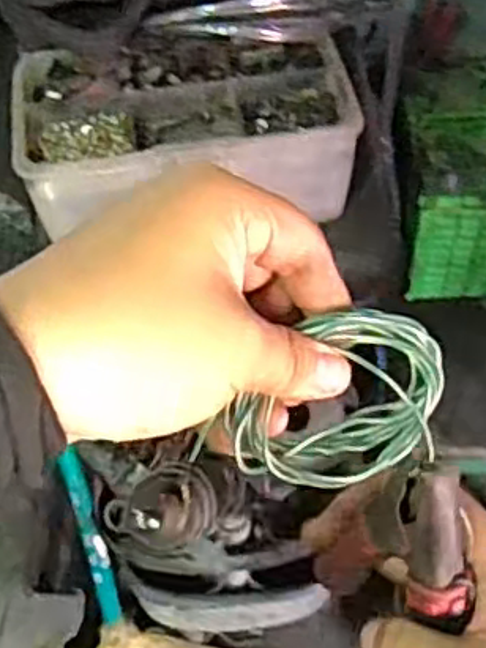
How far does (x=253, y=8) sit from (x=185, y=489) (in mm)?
598

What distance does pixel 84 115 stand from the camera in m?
0.762

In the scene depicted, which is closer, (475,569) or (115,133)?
(475,569)

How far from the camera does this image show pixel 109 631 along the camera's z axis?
4.147ft

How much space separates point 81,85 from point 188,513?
0.568m

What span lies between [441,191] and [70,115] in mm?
534

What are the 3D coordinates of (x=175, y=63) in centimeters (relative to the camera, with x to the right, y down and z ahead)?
(-5.9, -23.1, 78.8)

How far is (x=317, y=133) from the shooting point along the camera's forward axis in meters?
0.725

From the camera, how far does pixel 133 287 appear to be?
9.09 inches

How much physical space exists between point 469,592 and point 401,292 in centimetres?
94.5

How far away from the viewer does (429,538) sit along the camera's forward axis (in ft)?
1.029

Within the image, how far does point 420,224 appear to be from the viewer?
116.1 cm

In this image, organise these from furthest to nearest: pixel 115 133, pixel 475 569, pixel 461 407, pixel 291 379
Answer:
1. pixel 461 407
2. pixel 115 133
3. pixel 475 569
4. pixel 291 379

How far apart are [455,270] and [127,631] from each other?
664 millimetres

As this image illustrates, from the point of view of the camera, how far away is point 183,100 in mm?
773

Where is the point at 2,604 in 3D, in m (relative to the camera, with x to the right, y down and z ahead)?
(-0.224, 0.262, 0.899)

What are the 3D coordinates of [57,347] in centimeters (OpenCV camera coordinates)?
(-4.4, 0.5, 22.1)

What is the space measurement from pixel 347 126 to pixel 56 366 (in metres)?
0.550

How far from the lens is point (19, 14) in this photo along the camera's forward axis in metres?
0.778

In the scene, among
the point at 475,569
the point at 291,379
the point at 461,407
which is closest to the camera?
the point at 291,379

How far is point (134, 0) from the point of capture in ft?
2.484

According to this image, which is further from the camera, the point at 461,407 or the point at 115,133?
the point at 461,407
